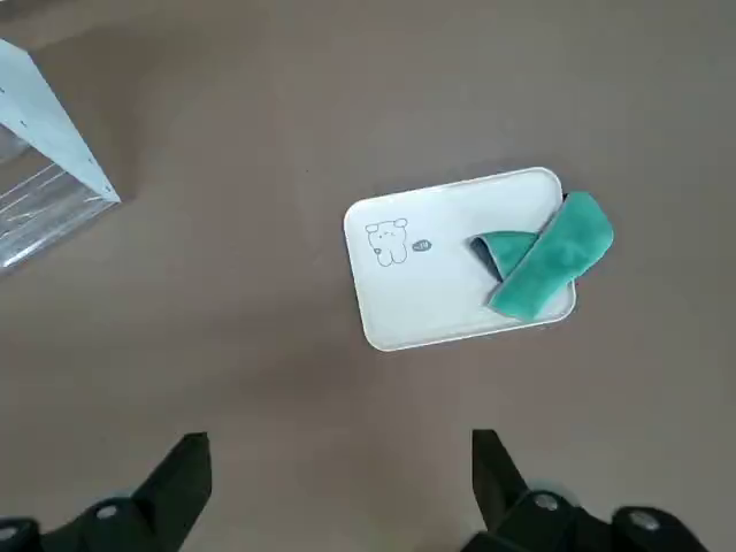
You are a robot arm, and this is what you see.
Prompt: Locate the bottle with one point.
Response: I don't see any bottle in this image.

